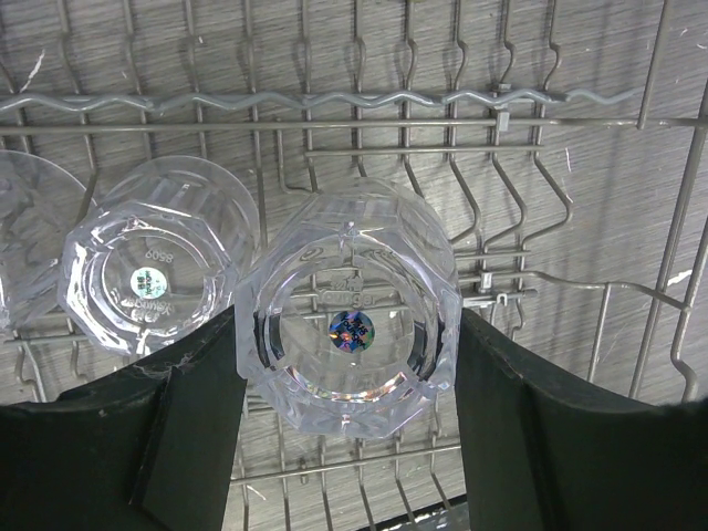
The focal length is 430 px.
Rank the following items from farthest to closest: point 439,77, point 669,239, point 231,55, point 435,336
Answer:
point 669,239 > point 439,77 > point 231,55 > point 435,336

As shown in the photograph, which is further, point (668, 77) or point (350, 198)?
point (668, 77)

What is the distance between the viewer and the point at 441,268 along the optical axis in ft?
0.416

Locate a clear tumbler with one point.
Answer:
(349,312)

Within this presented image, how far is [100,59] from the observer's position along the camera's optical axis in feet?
0.707

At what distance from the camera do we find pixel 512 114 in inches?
10.53

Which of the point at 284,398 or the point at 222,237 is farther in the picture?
the point at 222,237

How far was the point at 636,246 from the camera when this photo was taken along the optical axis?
0.322 metres

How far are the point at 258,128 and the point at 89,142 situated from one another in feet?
0.288

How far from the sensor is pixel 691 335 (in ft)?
1.199

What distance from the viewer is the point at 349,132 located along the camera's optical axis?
9.90 inches

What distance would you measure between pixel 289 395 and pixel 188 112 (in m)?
0.174

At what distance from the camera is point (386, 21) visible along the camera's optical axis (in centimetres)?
23.6

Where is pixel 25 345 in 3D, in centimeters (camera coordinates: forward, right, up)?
(25.5, -19.6, -4.7)

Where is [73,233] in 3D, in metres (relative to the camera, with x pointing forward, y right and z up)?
(0.156, -0.102, 0.012)

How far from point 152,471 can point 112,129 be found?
8.12 inches

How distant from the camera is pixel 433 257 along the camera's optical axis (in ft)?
0.419

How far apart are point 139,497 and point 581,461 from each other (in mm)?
69
